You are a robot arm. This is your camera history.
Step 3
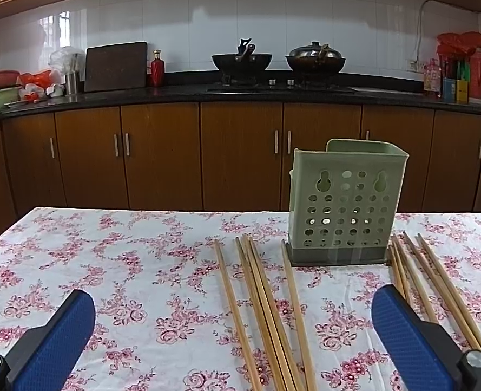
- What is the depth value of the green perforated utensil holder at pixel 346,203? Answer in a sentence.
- The distance from the camera to the green perforated utensil holder at pixel 346,203 comes out to 0.36 meters.
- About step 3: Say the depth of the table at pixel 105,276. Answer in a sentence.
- The camera sees the table at pixel 105,276 at a depth of 0.36 meters.
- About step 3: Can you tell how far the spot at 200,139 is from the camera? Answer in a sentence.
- Seen from the camera, the spot at 200,139 lies at a depth of 1.50 meters.
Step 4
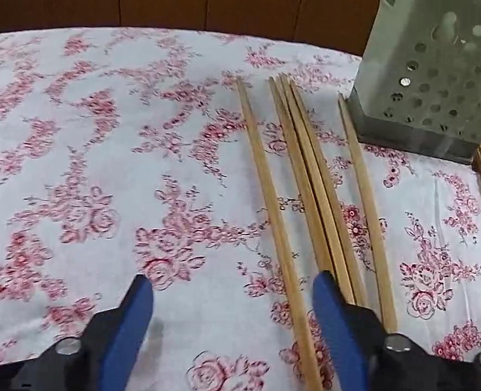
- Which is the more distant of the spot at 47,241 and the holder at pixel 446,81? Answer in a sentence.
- When the spot at 47,241 and the holder at pixel 446,81 are compared by camera distance, the farther is the holder at pixel 446,81.
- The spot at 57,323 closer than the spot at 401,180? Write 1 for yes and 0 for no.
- 1
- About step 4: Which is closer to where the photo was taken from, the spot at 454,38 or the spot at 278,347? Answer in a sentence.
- Out of the spot at 454,38 and the spot at 278,347, closest to the camera is the spot at 278,347.
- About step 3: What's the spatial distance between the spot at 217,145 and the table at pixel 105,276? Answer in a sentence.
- The Euclidean distance from the spot at 217,145 to the table at pixel 105,276 measures 1.20 meters.
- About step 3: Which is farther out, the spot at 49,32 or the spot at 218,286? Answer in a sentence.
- Comparing the spot at 49,32 with the spot at 218,286, the object at greater depth is the spot at 49,32.
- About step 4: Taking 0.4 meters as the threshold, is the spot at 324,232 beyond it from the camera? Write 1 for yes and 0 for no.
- 0
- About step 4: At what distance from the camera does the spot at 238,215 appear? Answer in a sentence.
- The spot at 238,215 has a depth from the camera of 0.19 meters.
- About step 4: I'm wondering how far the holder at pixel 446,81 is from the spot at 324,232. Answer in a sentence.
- From the spot at 324,232 to the holder at pixel 446,81 it is 0.14 meters.
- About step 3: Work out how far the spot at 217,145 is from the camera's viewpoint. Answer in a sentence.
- The distance from the camera to the spot at 217,145 is 1.51 meters.
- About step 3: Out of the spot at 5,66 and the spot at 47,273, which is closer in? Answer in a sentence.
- Of the spot at 5,66 and the spot at 47,273, nearest the camera position is the spot at 47,273.
